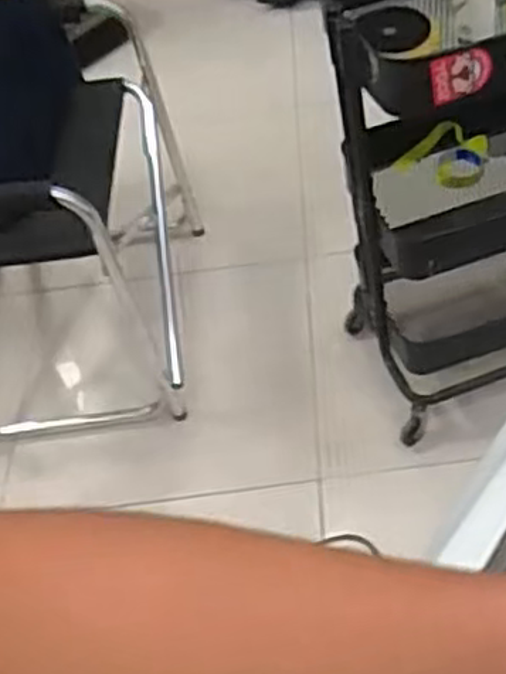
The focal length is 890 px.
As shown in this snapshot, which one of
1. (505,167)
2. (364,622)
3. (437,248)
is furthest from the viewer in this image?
(505,167)

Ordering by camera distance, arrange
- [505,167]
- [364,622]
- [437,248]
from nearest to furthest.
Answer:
[364,622]
[437,248]
[505,167]

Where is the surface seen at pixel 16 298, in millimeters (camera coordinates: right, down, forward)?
(-545, -89, 2195)

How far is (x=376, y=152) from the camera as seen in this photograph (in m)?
1.54

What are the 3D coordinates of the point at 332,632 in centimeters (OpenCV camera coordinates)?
(2.3, 8.7, 25.7)

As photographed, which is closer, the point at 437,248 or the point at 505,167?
the point at 437,248

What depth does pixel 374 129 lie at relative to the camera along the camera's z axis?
1.51 meters

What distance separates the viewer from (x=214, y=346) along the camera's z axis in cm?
212.9

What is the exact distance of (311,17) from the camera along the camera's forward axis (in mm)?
2646

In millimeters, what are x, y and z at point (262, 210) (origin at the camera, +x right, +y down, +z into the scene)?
(27, -291, 2074)

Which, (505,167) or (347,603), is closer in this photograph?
(347,603)

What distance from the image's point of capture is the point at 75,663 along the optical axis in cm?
26.0

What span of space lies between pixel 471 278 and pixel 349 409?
1.280 feet

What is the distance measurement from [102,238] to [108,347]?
0.71m

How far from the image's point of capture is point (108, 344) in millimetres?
2161

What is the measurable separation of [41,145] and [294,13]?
44.27 inches

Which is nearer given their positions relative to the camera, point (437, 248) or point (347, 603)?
point (347, 603)

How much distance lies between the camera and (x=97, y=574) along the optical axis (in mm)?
270

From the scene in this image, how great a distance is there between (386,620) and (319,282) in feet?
5.69

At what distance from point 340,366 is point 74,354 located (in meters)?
0.66

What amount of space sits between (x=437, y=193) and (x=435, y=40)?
377 mm

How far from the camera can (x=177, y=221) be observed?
2097 mm

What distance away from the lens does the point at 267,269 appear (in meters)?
2.08
